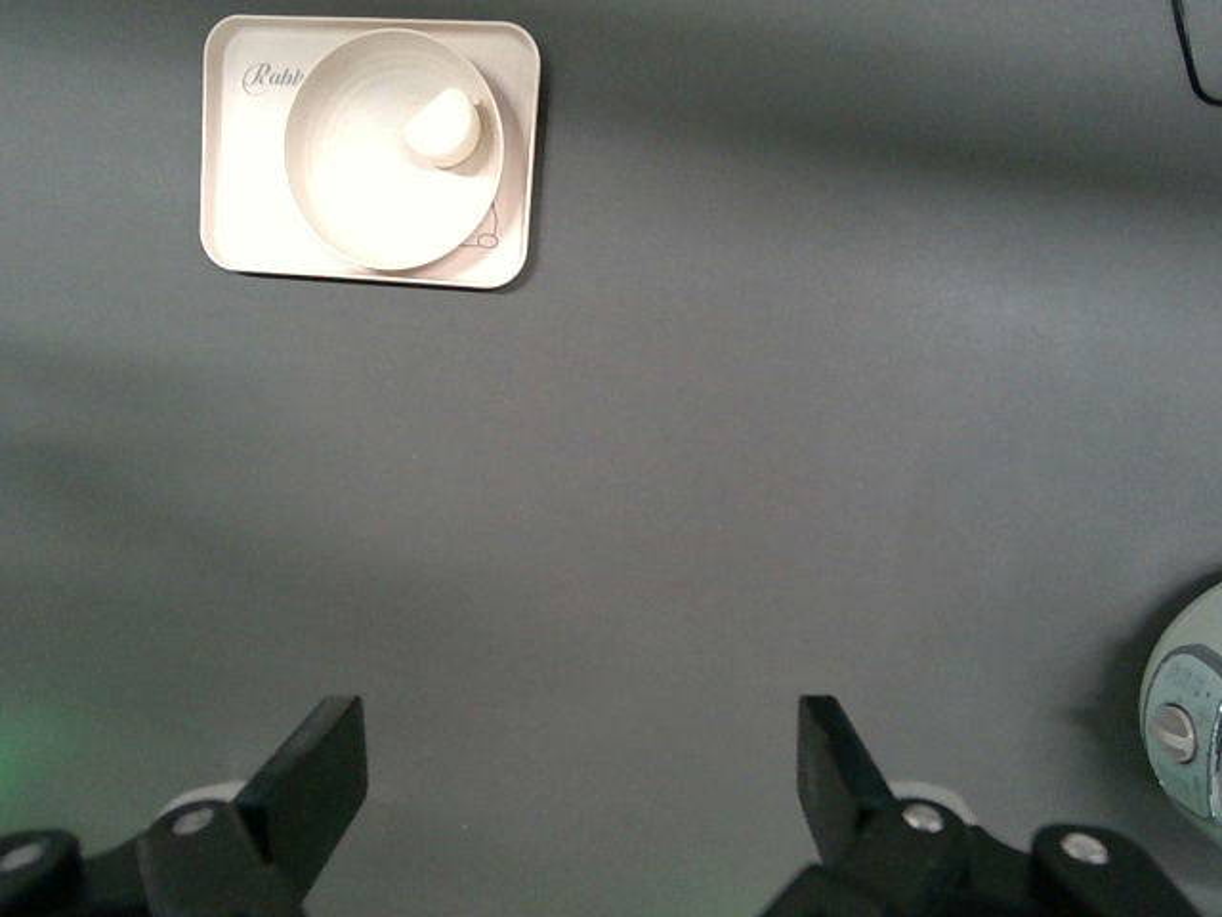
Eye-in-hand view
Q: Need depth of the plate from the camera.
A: Close to 65.3 cm.
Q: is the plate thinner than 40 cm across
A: Yes.
